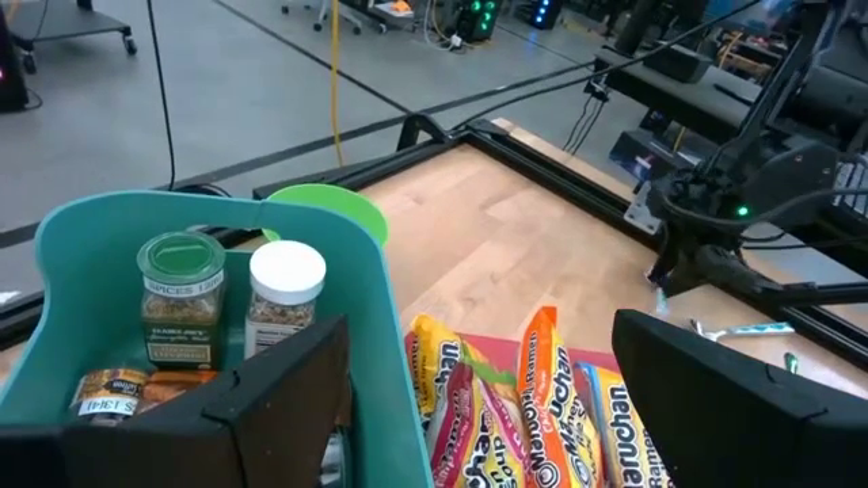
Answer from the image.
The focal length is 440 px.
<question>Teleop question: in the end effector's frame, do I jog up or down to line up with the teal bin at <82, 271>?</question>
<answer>down</answer>
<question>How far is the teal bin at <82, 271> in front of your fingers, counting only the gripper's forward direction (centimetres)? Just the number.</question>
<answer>14.0</answer>
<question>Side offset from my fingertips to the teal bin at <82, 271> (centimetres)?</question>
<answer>22.1 left</answer>
